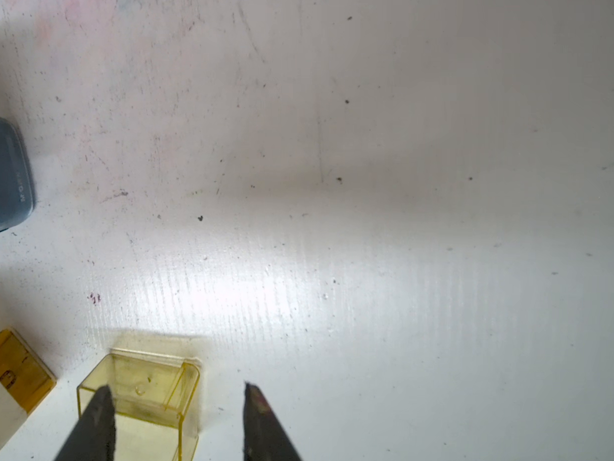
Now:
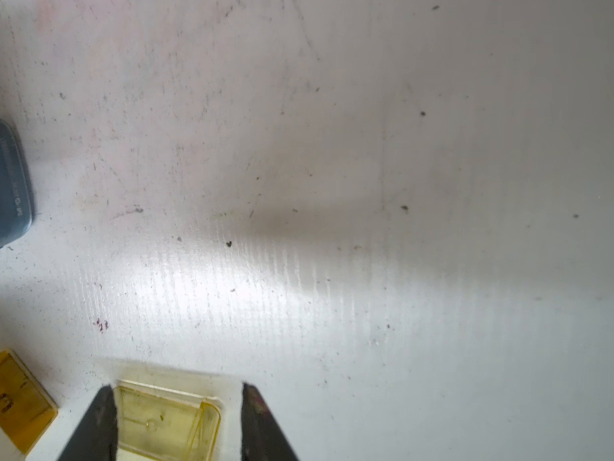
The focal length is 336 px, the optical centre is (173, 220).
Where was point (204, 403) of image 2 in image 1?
[185, 363]
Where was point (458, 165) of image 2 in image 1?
[378, 142]
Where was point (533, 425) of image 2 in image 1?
[458, 360]
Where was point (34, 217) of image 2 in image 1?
[34, 204]
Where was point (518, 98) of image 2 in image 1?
[418, 86]
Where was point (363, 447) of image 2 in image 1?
[322, 392]
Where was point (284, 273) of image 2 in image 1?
[247, 240]
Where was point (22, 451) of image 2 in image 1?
[24, 409]
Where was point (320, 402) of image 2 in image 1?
[283, 354]
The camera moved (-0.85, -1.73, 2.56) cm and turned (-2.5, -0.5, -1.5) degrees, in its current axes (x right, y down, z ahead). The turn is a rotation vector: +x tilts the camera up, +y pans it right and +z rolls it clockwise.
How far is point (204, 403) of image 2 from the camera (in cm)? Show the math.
Match in image 1: (185, 363)
Lens distortion: small, but non-square pixels can throw off triangulation
Depth by eye: about 16.3 cm
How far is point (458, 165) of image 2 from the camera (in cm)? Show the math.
Match in image 1: (378, 142)
Lens distortion: small
Without the rotation = (378, 142) rotated by (2.5, 0.5, 1.5) degrees = (387, 131)
Parallax in x = 387 - 458 = -71 px
Pixels from centre = 387 - 173 = 214 px
Depth = (focal length * move right - pixels from centre * move ahead) / parallax = (336 * (-0.85) - 214 * 2.56) / (-71) = (-285.6 - 547.84) / (-71) = -833.44 / (-71) = 11.7 cm
